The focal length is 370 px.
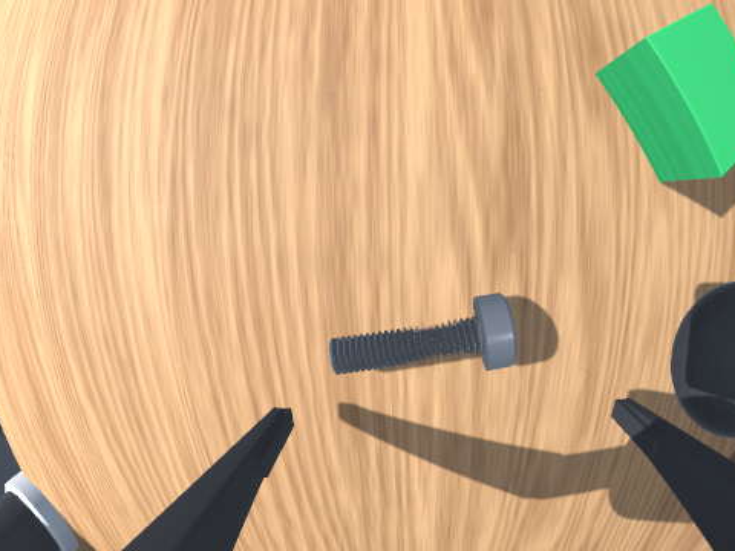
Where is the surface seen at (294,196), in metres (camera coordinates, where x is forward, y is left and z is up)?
(0.116, 0.024, 0.026)

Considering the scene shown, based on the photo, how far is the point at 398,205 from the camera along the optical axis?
11.2 centimetres

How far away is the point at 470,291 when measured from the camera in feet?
0.374

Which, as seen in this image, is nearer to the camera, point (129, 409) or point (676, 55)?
point (676, 55)

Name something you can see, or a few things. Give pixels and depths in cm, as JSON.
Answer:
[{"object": "bolt", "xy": [435, 340], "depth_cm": 10.3}, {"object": "block", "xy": [689, 97], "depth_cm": 6.2}]

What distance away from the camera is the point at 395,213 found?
4.44 inches

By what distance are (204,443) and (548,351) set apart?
0.147m

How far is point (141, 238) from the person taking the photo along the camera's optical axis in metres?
0.127

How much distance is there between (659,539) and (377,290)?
22.3 cm

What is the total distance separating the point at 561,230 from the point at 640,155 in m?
0.043

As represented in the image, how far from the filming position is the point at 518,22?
0.096m

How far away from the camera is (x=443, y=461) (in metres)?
0.126

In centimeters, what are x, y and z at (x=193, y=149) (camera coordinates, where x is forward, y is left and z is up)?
(11.8, 6.4, 4.5)

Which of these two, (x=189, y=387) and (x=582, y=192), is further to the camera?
(x=189, y=387)

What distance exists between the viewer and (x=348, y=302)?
12.0 centimetres

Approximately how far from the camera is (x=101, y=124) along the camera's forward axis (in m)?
0.122

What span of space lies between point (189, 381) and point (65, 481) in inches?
7.45
